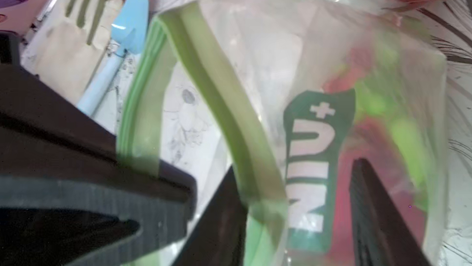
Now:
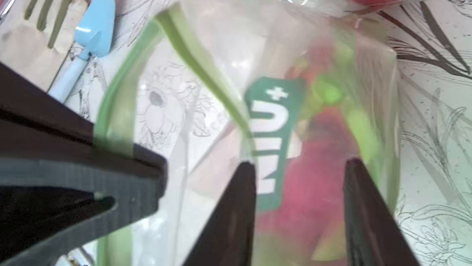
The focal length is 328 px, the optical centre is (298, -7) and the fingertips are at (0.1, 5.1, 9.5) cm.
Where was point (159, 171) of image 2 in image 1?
[187, 193]
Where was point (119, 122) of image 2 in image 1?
[143, 136]
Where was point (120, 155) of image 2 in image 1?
[145, 174]
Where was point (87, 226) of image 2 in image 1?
[110, 253]
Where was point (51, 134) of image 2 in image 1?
[72, 149]
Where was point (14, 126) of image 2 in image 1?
[33, 140]
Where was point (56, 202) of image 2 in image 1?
[80, 220]
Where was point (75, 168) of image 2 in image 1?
[96, 189]
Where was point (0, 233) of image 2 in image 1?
[22, 253]
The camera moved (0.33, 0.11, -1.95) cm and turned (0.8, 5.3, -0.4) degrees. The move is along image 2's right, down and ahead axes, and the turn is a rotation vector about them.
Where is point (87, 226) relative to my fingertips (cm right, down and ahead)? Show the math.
Match in image 1: (110, 253)
Lens distortion: small
Corrected for the turn = (110, 253) rotated by (-0.8, -5.3, 0.4) degrees = (63, 275)
Shift in y = 275 − 226 = 49 px
Pixels from centre = 275 − (-7) = 282 px
Depth = (focal length × move down − pixels from centre × move ahead) / shift = (328 × 0.11 − 282 × (-1.95)) / 49 = (36.08 − (-549.9)) / 49 = 585.98 / 49 = 12.0 cm
Right of the camera ≈ -7.8 cm
Down from the camera ≈ 8.0 cm
Offset = (right, down, depth) − fingertips = (-7.8, 8.0, 12.0) − (0.1, 5.1, 9.5) = (-7.9, 2.9, 2.5) cm
Would closing now pinch that exact spot? no
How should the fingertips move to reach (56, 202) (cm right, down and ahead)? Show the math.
Match in image 1: (80, 220)
Lens distortion: small
Corrected for the turn = (80, 220) rotated by (-0.8, -5.3, 0.4) degrees = (29, 242)
Shift in y = 242 − 202 = 40 px
Pixels from centre = 242 − (-7) = 249 px
Depth = (focal length × move down − pixels from centre × move ahead) / shift = (328 × 0.11 − 249 × (-1.95)) / 40 = (36.08 − (-485.55)) / 40 = 521.63 / 40 = 13.0 cm
Right of the camera ≈ -9.6 cm
Down from the camera ≈ 7.7 cm
Offset = (right, down, depth) − fingertips = (-9.6, 7.7, 13.0) − (0.1, 5.1, 9.5) = (-9.7, 2.6, 3.5) cm
Would closing now pinch that exact spot? no
